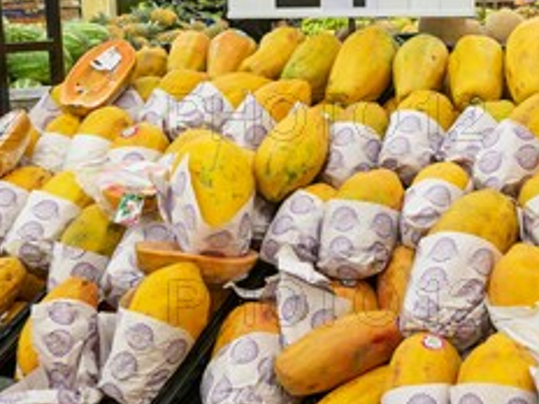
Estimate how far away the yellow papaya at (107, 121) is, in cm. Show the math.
Endpoints: (82, 121), (130, 125)
Real span ≈ 9.5 cm
Span in the image = √((130 − 82)² + (125 − 121)²) = 48 px
Focal length ≈ 1020 px
Distance = focal length × real span / span in the image = 1020 × 9.5 / 48 = 201.9 cm
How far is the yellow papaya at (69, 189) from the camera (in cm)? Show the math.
Endpoints: (48, 180), (92, 200)
Real span ≈ 8.9 cm
Span in the image = √((92 − 48)² + (200 − 180)²) = 48 px
Distance = focal length × real span / span in the image = 1020 × 8.9 / 48 = 189.1 cm
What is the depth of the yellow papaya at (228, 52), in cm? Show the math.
Endpoints: (207, 46), (257, 46)
Real span ≈ 11.1 cm
Span in the image = 257 − 207 = 50 px
Distance = focal length × real span / span in the image = 1020 × 11.1 / 50 = 226.4 cm
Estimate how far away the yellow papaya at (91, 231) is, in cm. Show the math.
Endpoints: (72, 221), (115, 248)
Real span ≈ 8.9 cm
Span in the image = √((115 − 72)² + (248 − 221)²) = 51 px
Distance = focal length × real span / span in the image = 1020 × 8.9 / 51 = 178.0 cm
